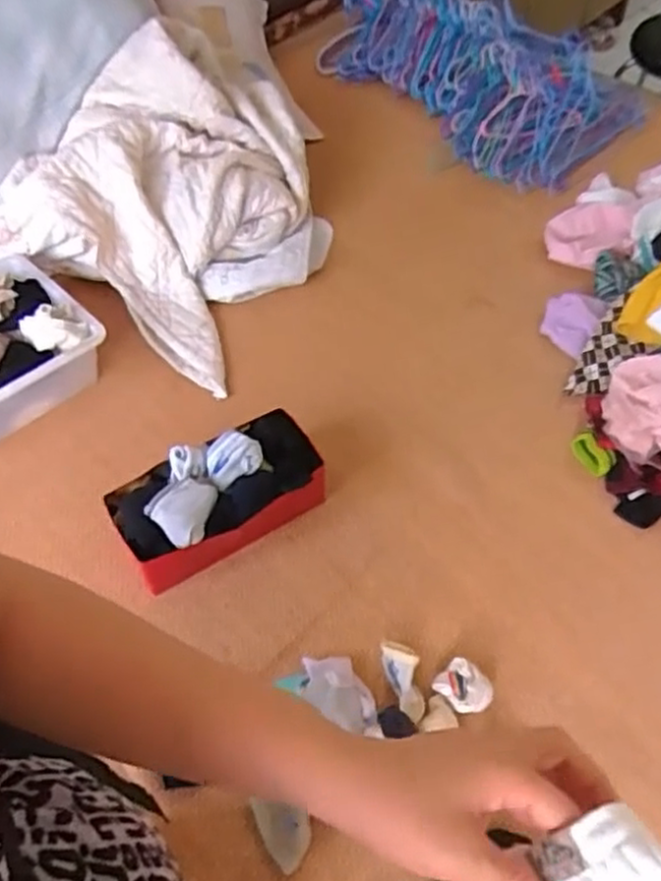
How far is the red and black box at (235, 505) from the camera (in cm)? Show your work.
Endpoints: (126, 545), (312, 443)
True span ~ 29.5 cm
Span in the image = sqrt((312 - 126)**2 + (545 - 443)**2) = 212 px
Focal length ~ 700 px
Depth = focal length * true span / span in the image = 700 * 29.5 / 212 = 97.4 cm
